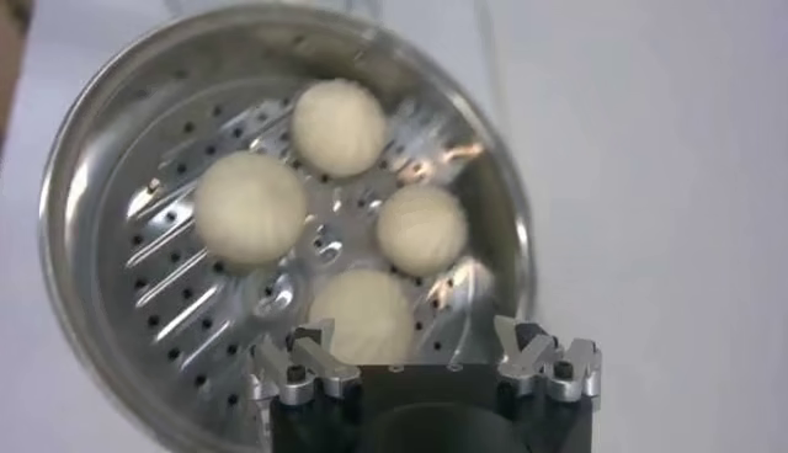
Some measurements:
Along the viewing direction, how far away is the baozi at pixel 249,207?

Approx. 250 mm.

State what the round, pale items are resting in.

The round, pale items are resting in a round metal steamer pan with holes in its base.

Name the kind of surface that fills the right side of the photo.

A plain, whitish surface.

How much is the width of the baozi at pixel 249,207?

Approx. 69 mm.

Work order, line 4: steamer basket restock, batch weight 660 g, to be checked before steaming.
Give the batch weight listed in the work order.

The batch weight listed is 660 g.

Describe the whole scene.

Four pale, round, bun-like items sit in a shiny metal steamer pan with a perforated base, seen from above. The pan is on a whitish surface, and a black gripper with silver metal jaws reaches in from the bottom edge of the photo.

